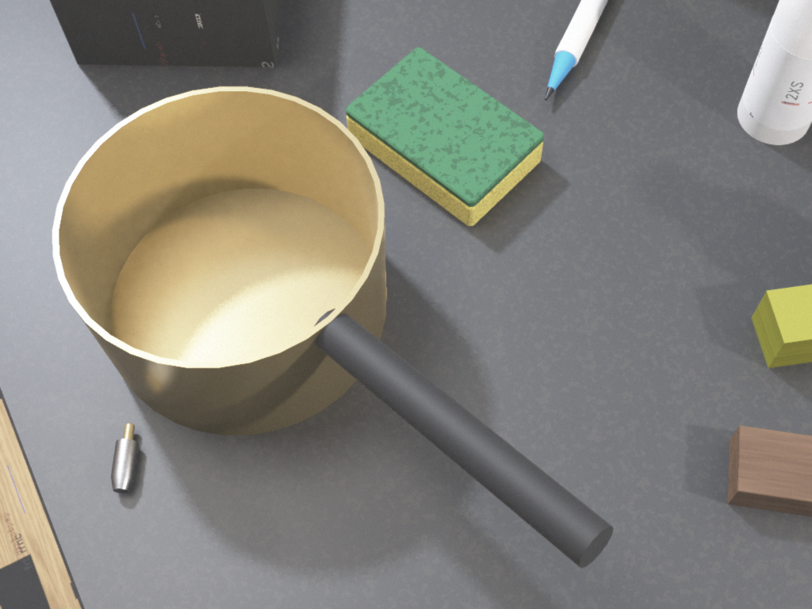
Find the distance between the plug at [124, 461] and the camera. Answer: Approximately 58.5 centimetres
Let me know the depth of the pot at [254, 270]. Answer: Approximately 64.8 centimetres
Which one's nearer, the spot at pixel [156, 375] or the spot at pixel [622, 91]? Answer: The spot at pixel [156, 375]
